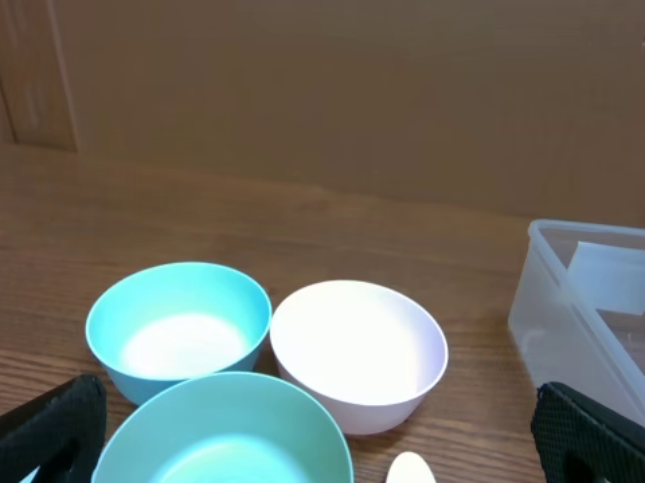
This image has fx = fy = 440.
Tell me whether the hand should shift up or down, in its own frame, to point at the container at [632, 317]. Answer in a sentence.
In the gripper frame, pointing straight at the container at [632, 317] requires the gripper to move down.
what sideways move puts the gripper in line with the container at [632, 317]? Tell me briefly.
Roughly 27.5 cm to the right for the container at [632, 317].
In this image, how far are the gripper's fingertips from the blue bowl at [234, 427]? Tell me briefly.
My estimate: 18.6 cm.
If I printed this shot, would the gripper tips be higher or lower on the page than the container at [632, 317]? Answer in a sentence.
In the shot, the gripper tips appear lower than the container at [632, 317].
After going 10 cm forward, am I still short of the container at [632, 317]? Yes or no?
Yes
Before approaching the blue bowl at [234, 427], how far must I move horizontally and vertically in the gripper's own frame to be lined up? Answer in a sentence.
Aligning the claw with the blue bowl at [234, 427] in the tool frame takes 5.2 cm to the left and 13.9 cm down.
